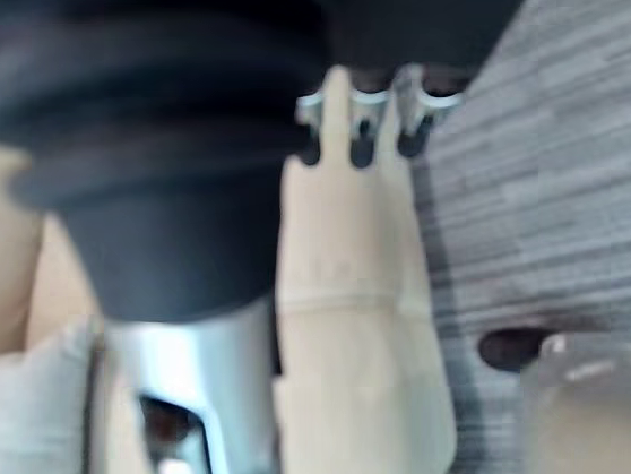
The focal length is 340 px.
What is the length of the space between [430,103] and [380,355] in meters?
0.239

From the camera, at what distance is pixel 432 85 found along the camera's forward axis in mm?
116

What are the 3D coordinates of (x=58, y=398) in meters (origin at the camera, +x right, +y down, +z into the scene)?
(-0.297, 0.187, 0.388)

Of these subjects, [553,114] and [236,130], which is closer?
[236,130]

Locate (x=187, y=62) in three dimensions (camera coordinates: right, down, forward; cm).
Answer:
(-1.6, -2.2, 4.4)

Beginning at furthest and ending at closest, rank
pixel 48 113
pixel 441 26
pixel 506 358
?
1. pixel 506 358
2. pixel 441 26
3. pixel 48 113

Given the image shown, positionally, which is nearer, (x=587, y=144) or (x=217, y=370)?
(x=217, y=370)

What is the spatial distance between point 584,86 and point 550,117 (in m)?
0.069

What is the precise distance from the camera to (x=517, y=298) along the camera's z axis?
21.04 inches

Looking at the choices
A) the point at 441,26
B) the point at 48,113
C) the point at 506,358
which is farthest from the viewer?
the point at 506,358

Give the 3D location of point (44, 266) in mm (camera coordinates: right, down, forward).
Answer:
(-448, 49, 559)

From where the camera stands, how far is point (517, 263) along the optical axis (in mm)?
548

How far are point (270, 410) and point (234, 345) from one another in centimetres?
1.9

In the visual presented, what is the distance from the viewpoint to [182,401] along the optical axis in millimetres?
61

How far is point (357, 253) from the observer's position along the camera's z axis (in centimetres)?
33.8

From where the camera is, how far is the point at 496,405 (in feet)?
1.682

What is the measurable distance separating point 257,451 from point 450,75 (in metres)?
0.113

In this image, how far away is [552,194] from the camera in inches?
21.61

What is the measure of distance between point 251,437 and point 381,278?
299 mm

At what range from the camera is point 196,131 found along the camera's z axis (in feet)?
0.152

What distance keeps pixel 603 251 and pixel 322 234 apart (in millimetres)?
442

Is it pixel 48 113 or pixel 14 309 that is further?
pixel 14 309

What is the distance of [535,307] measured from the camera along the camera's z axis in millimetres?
518
